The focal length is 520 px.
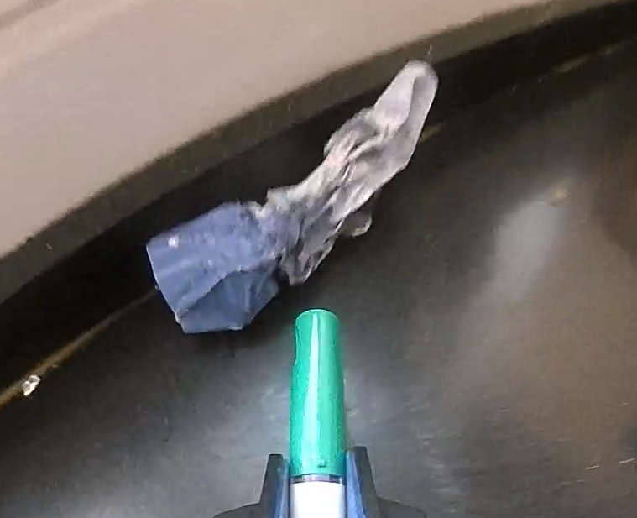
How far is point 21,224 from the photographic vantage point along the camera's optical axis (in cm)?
14.7

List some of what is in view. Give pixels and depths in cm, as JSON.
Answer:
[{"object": "green cap", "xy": [315, 434], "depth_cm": 11.8}, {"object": "black table", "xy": [603, 384], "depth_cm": 15.3}, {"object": "beige wall", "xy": [58, 6], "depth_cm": 11.5}]

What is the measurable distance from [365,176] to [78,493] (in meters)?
0.144

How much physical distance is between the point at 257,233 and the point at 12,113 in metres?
0.084

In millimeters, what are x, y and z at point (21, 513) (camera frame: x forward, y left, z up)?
(136, 101, -82)

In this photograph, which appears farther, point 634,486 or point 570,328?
point 570,328

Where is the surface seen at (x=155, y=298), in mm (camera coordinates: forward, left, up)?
(185, 61, -14)

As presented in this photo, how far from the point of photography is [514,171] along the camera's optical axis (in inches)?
8.60

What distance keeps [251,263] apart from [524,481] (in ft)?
0.354

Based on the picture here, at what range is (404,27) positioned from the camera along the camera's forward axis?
0.203 m

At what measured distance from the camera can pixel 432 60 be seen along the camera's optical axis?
21.0 cm

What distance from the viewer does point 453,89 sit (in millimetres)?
225

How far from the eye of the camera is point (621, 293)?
6.91 inches

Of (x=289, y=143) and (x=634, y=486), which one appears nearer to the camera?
(x=634, y=486)

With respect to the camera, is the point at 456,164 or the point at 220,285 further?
the point at 456,164

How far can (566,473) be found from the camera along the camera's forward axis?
0.136 metres

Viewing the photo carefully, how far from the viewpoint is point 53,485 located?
143 millimetres
